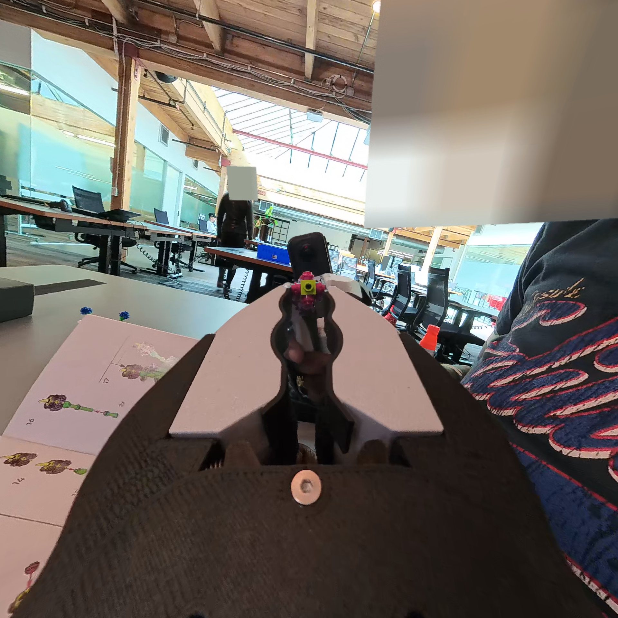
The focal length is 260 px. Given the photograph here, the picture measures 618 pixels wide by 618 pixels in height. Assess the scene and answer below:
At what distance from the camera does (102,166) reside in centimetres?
447.0

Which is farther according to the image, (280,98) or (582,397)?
(280,98)

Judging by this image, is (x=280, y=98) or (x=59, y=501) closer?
(x=59, y=501)

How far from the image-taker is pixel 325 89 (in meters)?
3.658

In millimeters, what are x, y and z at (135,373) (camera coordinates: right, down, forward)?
(-143, 53, 214)

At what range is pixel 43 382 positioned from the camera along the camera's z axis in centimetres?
20.3

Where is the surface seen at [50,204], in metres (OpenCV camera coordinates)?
(-2.192, -0.889, 2.200)

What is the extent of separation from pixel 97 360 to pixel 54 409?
0.042 m

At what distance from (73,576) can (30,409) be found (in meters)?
0.230

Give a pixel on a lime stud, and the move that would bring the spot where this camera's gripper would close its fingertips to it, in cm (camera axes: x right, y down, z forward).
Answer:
[307, 290], offset (0.0, 0.0, -1.4)

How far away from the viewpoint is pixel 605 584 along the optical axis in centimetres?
11.5

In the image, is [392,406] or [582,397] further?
[582,397]

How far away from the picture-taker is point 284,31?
10.502ft

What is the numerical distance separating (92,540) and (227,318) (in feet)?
1.800

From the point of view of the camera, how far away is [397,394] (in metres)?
0.072

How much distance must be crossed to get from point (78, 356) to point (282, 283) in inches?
82.99

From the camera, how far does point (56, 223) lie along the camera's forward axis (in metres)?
1.872

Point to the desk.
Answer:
(140, 306)

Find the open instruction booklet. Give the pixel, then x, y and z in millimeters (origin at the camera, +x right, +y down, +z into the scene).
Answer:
(90, 378), at (-175, 55, 208)

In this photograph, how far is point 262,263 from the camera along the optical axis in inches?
70.40
